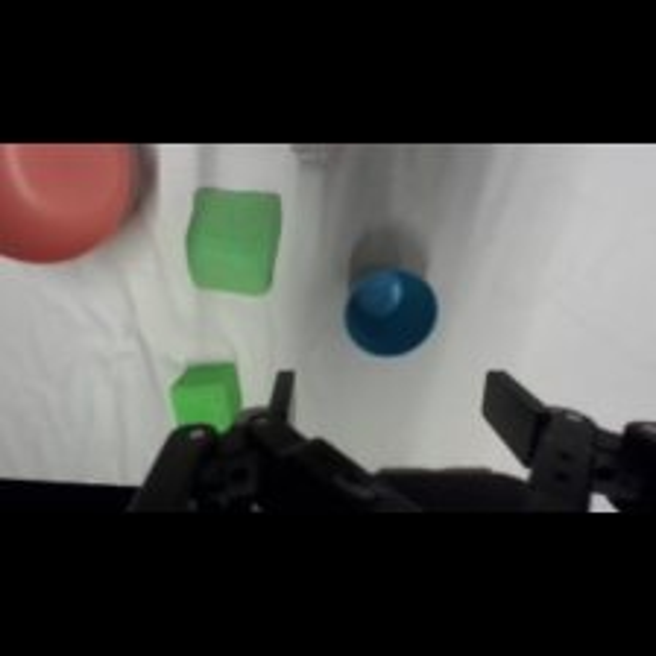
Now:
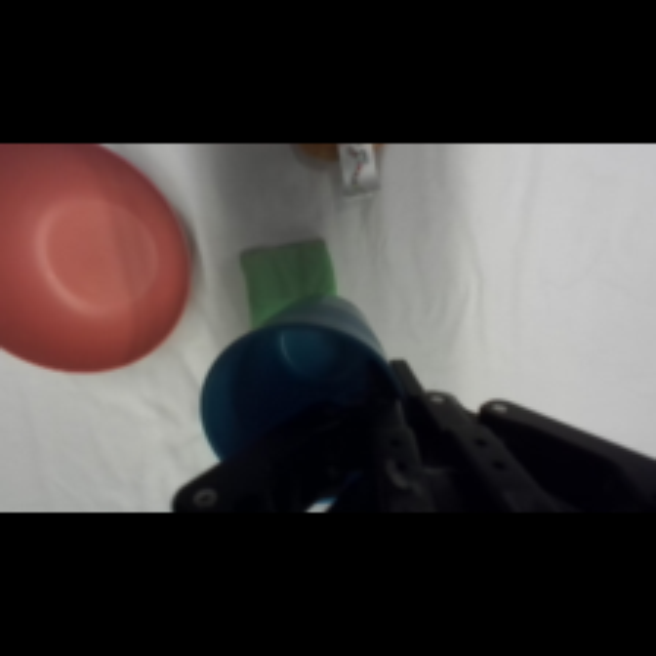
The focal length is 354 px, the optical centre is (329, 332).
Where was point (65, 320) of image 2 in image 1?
[22, 212]
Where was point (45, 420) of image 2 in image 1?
out of view
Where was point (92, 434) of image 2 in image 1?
[32, 326]
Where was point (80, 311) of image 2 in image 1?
[38, 207]
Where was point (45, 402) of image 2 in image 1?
out of view
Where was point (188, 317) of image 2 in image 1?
[137, 240]
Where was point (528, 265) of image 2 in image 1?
[482, 275]
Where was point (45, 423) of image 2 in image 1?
out of view
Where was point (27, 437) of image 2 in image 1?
out of view
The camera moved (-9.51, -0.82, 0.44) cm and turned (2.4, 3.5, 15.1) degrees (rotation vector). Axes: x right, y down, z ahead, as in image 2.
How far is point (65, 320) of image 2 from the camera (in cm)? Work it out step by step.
Match in image 1: (22, 212)
Lens distortion: small
With the camera's turn undone = (22, 212) rotated by (-2.4, -3.5, -15.1) degrees = (-35, 312)
Disparity in x = -35 - 65 = -100 px
Pixels from centre = -35 - 329 = -364 px
Depth = (focal length * move right - pixels from centre * move ahead) / disparity = (354 * (-9.51) - (-364) * 0.44) / (-100) = (-3366.54 - (-160.16)) / (-100) = -3206.38 / (-100) = 32.1 cm
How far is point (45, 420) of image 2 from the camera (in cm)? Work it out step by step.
Match in image 1: out of view, so can't triangulate
Depth: about 35.3 cm
